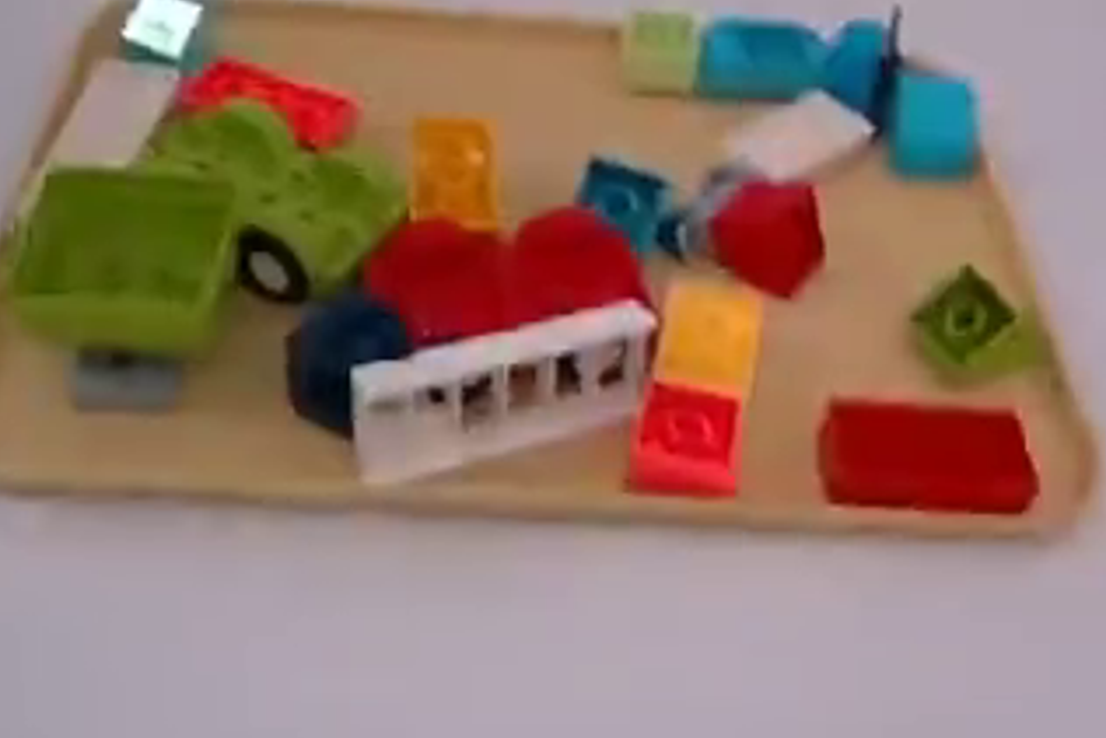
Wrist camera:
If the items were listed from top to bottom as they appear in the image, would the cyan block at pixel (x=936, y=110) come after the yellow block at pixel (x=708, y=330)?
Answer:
No
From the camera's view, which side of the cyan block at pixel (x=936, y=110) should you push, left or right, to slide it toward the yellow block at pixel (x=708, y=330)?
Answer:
Right
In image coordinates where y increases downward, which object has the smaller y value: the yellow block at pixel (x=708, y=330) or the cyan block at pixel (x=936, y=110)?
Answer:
The cyan block
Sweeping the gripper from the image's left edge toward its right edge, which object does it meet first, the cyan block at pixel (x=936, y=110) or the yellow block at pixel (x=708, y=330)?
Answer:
The yellow block
